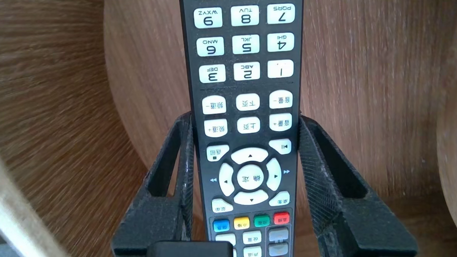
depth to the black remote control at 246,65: 10.1 cm
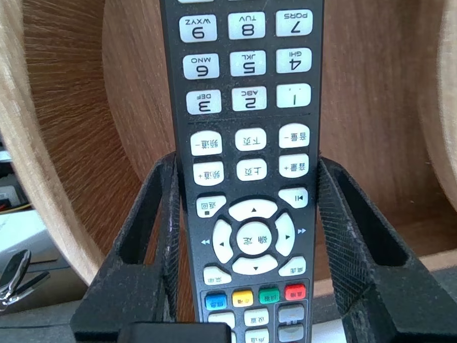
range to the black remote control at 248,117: 10.4 cm
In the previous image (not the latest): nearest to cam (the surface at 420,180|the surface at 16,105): the surface at 16,105
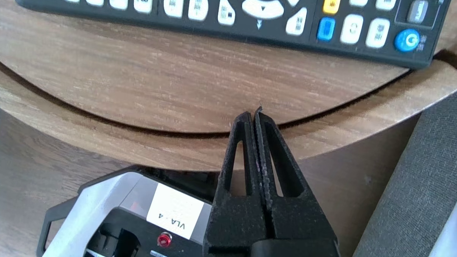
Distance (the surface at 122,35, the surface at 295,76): 9.8 cm
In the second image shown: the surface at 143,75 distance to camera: 24.0 cm
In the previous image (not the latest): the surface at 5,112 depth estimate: 14.5 cm
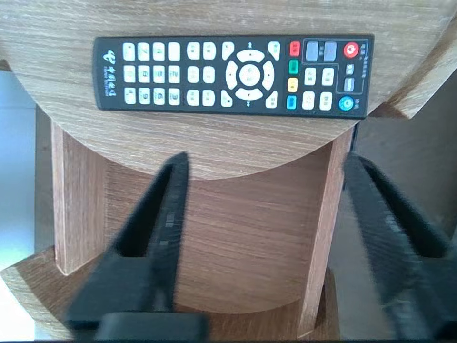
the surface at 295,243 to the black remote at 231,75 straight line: 20.1 cm
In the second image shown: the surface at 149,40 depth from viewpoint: 23.2 cm
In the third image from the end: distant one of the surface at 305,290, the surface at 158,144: the surface at 158,144
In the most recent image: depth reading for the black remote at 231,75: 19.7 cm
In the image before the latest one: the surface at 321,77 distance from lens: 13.8 cm
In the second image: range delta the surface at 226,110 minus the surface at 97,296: 3.7 cm
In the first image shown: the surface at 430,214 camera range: 20.6 cm
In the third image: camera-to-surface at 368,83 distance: 13.4 cm
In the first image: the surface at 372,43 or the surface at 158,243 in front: the surface at 158,243
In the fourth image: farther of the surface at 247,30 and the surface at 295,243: the surface at 295,243
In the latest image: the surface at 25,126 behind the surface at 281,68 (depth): 71.6 cm
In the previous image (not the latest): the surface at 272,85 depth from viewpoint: 13.6 cm
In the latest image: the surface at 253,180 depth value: 32.5 cm
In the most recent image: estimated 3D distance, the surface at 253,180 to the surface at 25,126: 85.4 cm
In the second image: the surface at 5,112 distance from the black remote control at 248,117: 11.7 cm
